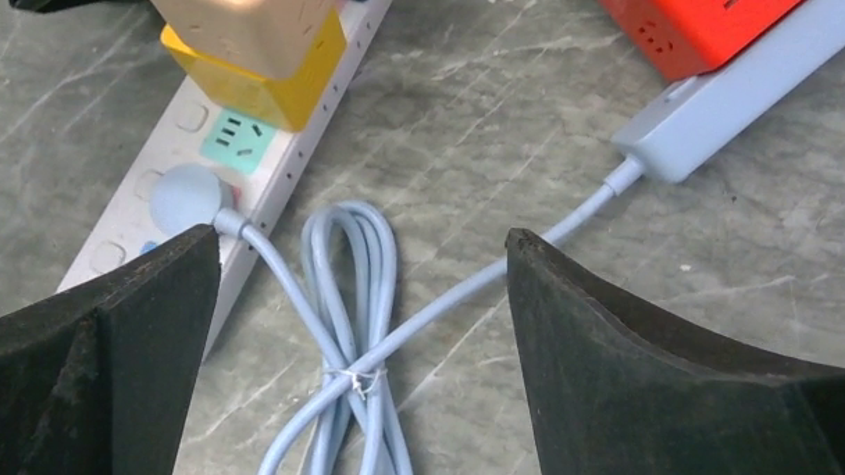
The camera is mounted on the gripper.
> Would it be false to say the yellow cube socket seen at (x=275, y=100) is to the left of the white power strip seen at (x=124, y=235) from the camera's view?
yes
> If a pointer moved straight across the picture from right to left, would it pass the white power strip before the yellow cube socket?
no
